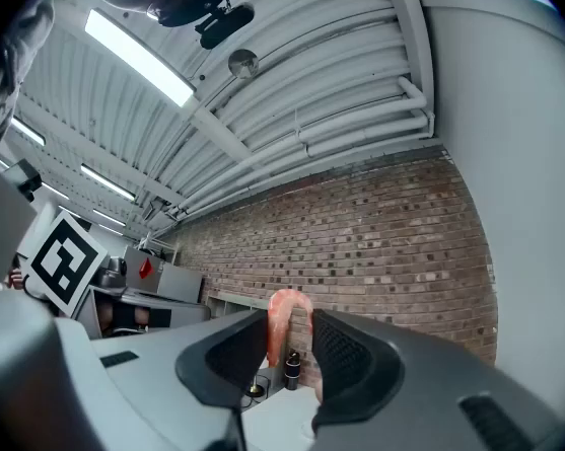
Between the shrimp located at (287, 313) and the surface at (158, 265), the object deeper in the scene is the surface at (158, 265).
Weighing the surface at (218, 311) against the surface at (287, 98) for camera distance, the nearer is the surface at (287, 98).
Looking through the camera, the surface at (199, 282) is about 168.8 centimetres away.
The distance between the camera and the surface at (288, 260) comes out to 121.7 centimetres.
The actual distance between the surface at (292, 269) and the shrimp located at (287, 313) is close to 109.8 centimetres.
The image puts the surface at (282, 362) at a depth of 83.9 centimetres.
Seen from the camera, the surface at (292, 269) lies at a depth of 116.5 centimetres.
